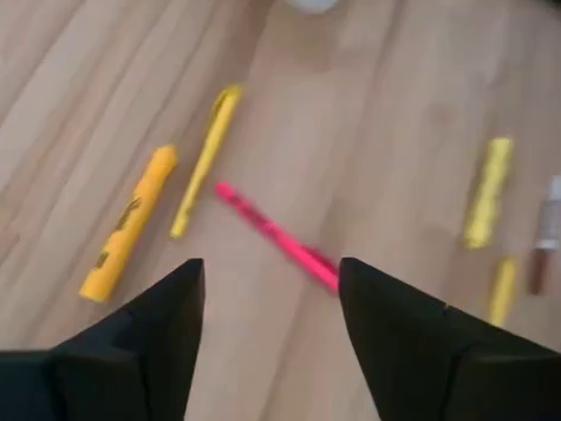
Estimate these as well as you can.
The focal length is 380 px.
Trimming the picture from its right side, which would disappear sooner: the thin yellow marker at (222, 111) or the thick yellow marker at (102, 278)?

the thin yellow marker

If this photo were turned upside down, which would then appear lower in it: the thick yellow marker at (102, 278) or the thin yellow marker at (222, 111)?

the thin yellow marker

If this photo were flipped top to bottom, would the thin yellow marker at (222, 111) appear to the right or left of the thick yellow marker at (102, 278)?

right

